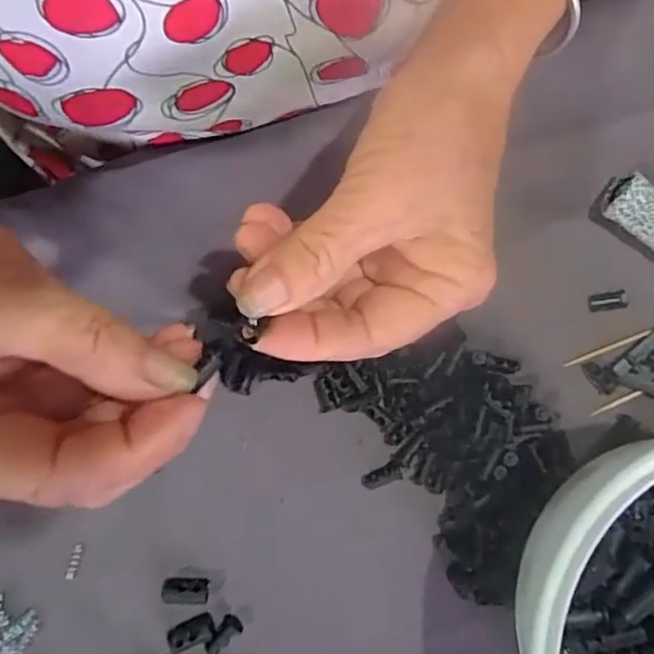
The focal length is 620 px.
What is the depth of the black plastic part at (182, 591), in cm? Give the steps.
Edge pixels: (161, 591), (209, 591)
Actual size: about 2.1 cm
Size in the image = 209 - 161 = 48 px
Depth = focal length * actual size / size in the image = 620 * 2.1 / 48 = 27.1 cm
